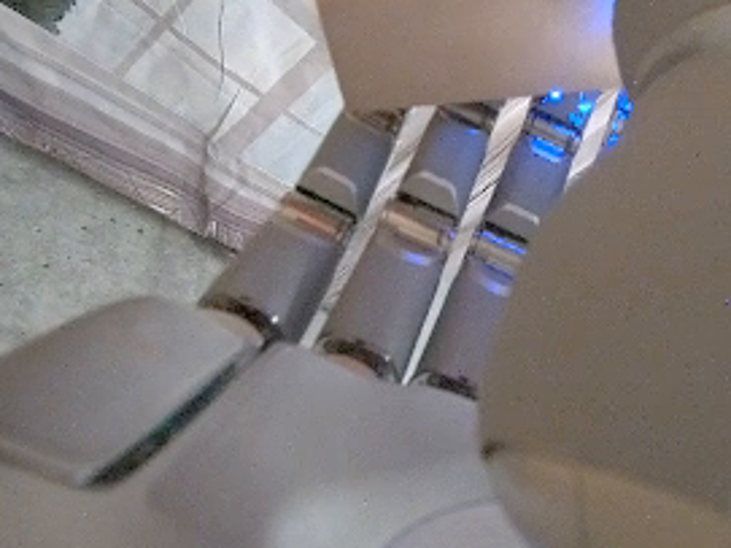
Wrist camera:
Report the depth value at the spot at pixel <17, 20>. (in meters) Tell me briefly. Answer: Looking through the camera, the spot at pixel <17, 20> is about 0.633 meters away.
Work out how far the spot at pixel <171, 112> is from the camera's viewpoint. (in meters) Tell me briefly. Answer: From where the picture was taken, the spot at pixel <171, 112> is about 0.716 meters away.
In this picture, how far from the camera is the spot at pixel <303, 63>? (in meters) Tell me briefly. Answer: The depth of the spot at pixel <303, 63> is 0.673 meters.
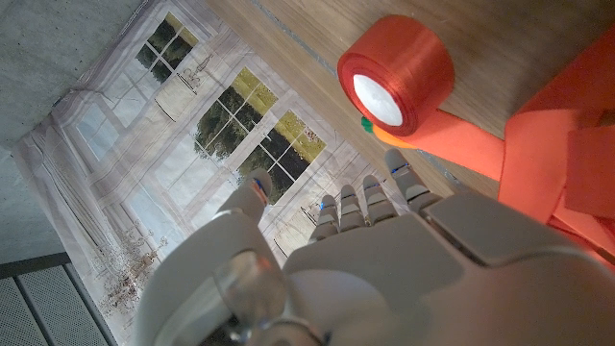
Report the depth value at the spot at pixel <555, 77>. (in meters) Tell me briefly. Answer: Looking through the camera, the spot at pixel <555, 77> is about 0.112 meters away.
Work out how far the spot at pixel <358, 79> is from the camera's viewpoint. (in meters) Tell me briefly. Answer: From where the picture was taken, the spot at pixel <358, 79> is about 0.192 meters away.
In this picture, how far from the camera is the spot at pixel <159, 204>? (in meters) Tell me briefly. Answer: The depth of the spot at pixel <159, 204> is 0.643 meters.
